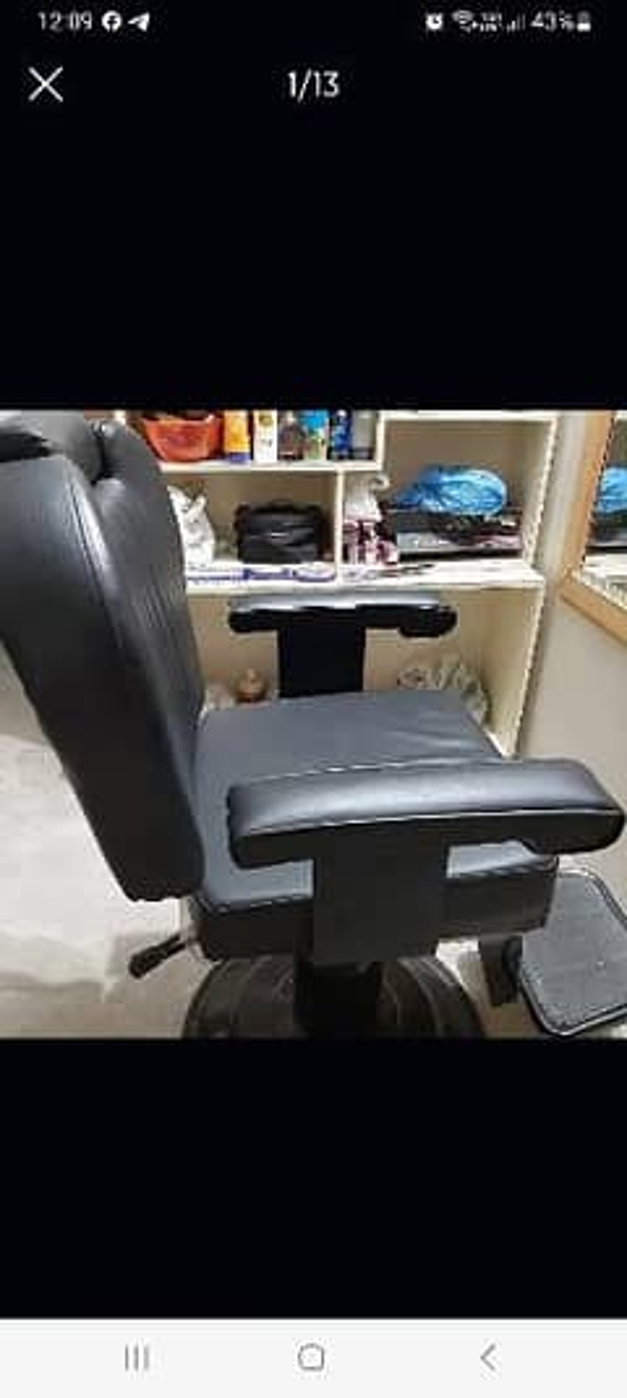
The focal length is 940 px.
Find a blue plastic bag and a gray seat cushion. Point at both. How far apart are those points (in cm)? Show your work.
Blue plastic bag: pixel (455, 492), depth ≈ 225.6 cm
Gray seat cushion: pixel (340, 743), depth ≈ 153.4 cm
Difference in the image plane ≈ 63.9 cm
Depth difference = 225.6 − 153.4 = 72.2 cm
Straight-line distance = √(difference in the image plane² + depth difference²) = √(63.9² + 72.2²) = 96.4 cm
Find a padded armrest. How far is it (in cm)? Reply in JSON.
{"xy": [346, 610], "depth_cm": 161.1}
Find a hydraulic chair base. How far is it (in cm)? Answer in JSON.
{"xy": [330, 1002], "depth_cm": 161.7}
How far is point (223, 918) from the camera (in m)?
1.265
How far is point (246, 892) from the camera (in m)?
1.273
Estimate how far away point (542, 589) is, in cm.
226.1
